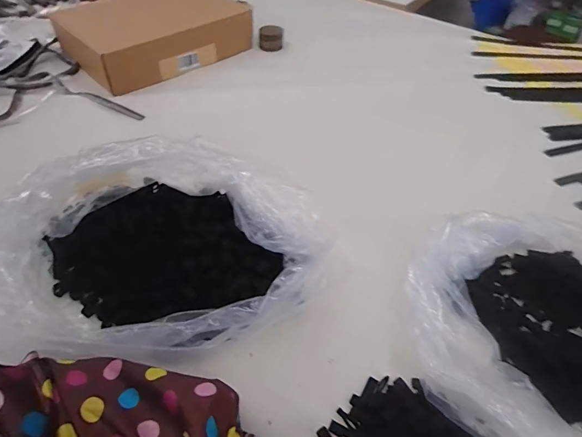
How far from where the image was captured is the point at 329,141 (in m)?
0.707

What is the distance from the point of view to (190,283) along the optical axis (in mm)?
394

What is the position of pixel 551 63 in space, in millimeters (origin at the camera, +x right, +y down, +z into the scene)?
(568, -340, 870)

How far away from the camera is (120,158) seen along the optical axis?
0.394 metres

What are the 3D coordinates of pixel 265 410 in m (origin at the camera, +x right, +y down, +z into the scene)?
(-0.025, 0.183, 0.353)

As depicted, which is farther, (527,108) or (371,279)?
(527,108)

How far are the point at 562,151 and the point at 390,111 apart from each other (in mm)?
290

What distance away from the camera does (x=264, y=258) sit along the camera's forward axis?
1.413 feet

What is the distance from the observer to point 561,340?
42.0 cm

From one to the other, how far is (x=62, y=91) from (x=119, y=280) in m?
0.495

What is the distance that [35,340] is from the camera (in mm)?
337

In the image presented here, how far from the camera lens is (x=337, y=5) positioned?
1.032m

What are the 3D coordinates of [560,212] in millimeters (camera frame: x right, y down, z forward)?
(401, -10, 594)

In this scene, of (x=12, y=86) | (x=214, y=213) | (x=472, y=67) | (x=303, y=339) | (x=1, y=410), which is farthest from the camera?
(x=472, y=67)

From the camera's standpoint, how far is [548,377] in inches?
15.19

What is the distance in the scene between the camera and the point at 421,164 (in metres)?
0.696

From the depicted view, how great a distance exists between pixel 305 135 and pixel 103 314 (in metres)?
0.469

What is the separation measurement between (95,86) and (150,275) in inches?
23.43

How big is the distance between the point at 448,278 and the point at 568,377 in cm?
13.8

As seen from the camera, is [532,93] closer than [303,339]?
No

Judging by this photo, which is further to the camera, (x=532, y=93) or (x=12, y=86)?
(x=532, y=93)

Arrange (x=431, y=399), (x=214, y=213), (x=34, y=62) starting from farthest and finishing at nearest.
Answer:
1. (x=34, y=62)
2. (x=214, y=213)
3. (x=431, y=399)

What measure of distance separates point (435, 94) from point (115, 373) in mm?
695
